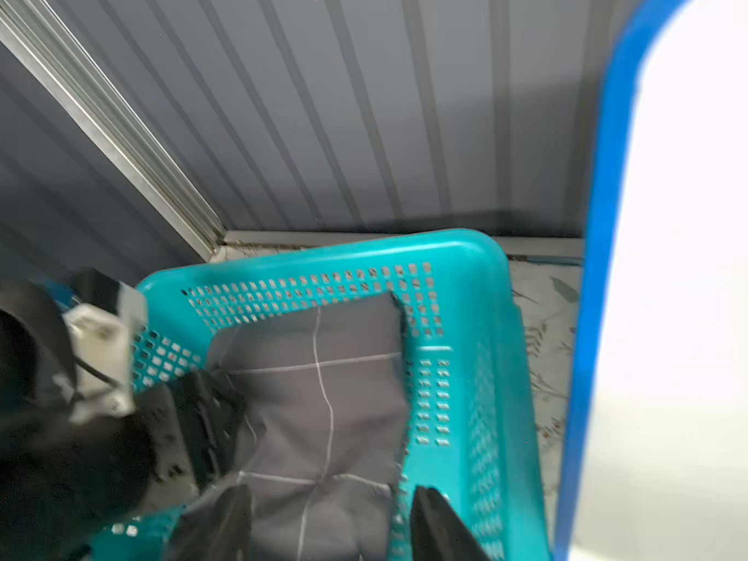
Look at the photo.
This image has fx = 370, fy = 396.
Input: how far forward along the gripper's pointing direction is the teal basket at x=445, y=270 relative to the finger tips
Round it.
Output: 19 centimeters
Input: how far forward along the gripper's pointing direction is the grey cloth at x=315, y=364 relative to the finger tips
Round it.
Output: 16 centimeters
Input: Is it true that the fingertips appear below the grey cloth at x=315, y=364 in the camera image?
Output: Yes
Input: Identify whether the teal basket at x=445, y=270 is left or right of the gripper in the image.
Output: Right
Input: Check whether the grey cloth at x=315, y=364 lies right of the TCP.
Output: No
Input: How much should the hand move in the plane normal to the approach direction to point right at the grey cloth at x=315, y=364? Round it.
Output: Left 2 centimeters, down 7 centimeters
